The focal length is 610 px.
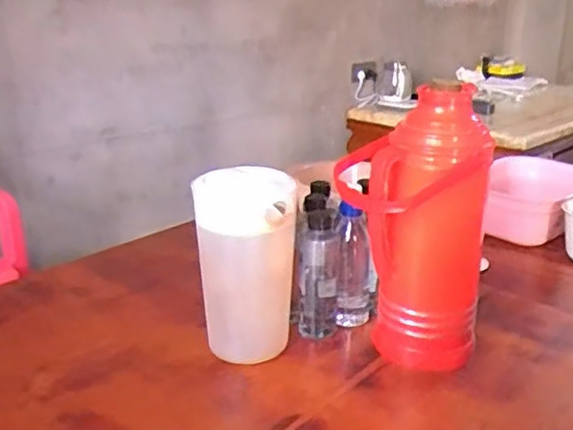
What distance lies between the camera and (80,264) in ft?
3.72

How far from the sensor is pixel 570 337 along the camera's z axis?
33.47 inches

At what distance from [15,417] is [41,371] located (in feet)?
0.27

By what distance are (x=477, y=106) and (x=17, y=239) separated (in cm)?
206.2

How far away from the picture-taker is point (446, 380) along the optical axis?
2.539 feet

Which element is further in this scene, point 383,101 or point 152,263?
point 383,101

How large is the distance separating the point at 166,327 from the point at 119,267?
0.30 meters

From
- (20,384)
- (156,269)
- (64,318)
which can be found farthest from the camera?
(156,269)

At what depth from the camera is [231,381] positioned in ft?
2.57

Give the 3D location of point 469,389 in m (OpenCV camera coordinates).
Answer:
(0.229, 0.218, 0.754)

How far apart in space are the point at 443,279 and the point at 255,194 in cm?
29.1

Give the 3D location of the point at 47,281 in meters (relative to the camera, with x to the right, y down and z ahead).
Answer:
(-0.403, 0.112, 1.058)

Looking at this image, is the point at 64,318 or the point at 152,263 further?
the point at 152,263

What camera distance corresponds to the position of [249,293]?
81.8 cm

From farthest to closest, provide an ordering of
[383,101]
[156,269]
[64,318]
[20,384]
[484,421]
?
[383,101] > [156,269] > [64,318] > [20,384] > [484,421]

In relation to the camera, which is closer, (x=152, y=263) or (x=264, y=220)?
(x=264, y=220)

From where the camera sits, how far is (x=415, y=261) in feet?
2.60

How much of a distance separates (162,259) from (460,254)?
577 millimetres

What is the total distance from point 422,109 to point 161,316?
49.2 centimetres

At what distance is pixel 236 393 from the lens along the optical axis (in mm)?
761

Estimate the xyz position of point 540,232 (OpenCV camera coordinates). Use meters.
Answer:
(0.506, 0.036, 1.194)

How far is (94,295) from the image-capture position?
1.02m

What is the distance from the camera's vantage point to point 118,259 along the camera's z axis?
1156 millimetres
